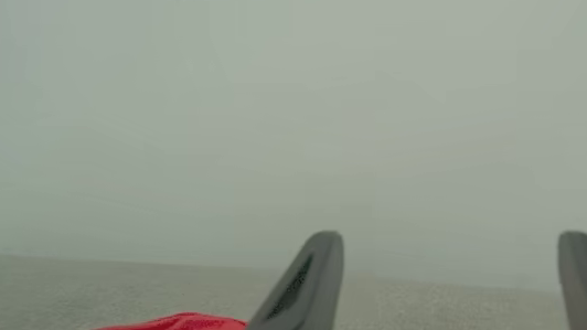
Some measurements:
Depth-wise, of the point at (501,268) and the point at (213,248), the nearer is the point at (501,268).
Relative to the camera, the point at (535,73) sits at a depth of 55.1 cm.
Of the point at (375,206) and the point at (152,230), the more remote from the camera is the point at (152,230).
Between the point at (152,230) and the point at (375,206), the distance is 31.0 cm.
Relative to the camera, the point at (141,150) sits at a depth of 76.0 cm.
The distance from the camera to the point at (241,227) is 73.6 cm.
